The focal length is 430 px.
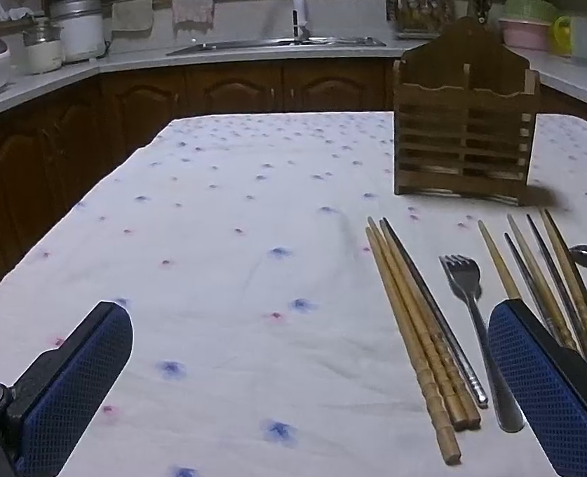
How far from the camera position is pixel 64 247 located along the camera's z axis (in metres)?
0.362

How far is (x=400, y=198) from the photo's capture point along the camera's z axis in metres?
0.431

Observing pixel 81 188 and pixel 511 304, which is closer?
pixel 511 304

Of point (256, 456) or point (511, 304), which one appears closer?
point (511, 304)

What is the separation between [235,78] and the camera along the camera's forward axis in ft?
4.639

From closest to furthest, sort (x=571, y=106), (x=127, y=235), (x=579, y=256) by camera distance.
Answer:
(x=579, y=256) < (x=127, y=235) < (x=571, y=106)

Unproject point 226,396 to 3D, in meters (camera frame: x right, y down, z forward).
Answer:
(-0.037, 0.087, 0.224)

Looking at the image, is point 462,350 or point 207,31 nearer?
point 462,350

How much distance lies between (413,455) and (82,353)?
6.42 inches

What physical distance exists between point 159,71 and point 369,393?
4.802ft

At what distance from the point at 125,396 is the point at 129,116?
1482 millimetres

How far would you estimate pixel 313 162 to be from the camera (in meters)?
0.534

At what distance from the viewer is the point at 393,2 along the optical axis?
1550mm

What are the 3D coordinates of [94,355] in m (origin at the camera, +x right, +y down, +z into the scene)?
(-0.045, 0.027, 0.088)

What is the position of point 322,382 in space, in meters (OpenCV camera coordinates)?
(0.016, 0.080, 0.231)

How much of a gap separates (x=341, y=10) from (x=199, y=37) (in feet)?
2.225

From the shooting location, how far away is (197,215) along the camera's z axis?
41.6 centimetres

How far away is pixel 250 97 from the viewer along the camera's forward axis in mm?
1444

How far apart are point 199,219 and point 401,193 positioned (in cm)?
20.7

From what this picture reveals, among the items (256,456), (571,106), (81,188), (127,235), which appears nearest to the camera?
(256,456)

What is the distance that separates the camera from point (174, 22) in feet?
5.932

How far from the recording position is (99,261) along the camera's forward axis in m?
0.344

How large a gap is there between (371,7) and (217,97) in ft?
2.822
